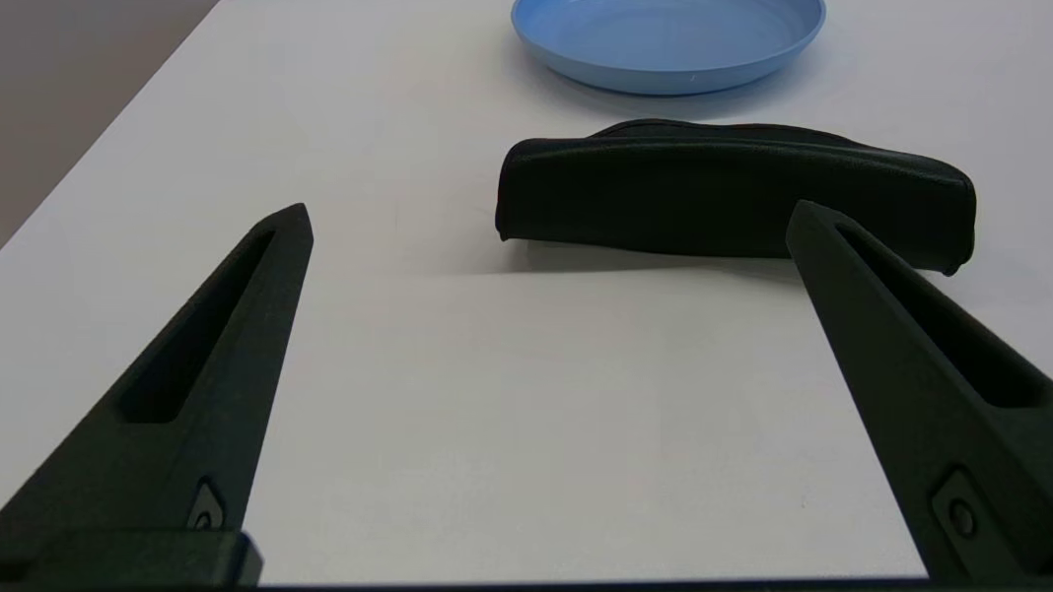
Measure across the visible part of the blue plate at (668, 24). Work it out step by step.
Real size ≈ 19.5 cm
Edge pixels: (513, 24), (823, 24)
Apparent size = 823 − 513 = 310 px
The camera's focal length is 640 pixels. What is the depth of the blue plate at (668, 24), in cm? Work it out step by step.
Depth = focal length × real size / apparent size = 640 × 19.5 / 310 = 40.3 cm
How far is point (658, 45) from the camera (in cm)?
42.2
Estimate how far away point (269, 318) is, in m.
0.096
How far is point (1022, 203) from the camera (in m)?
0.288
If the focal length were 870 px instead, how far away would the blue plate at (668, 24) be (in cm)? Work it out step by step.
Depth = focal length × real size / apparent size = 870 × 19.5 / 310 = 54.7 cm
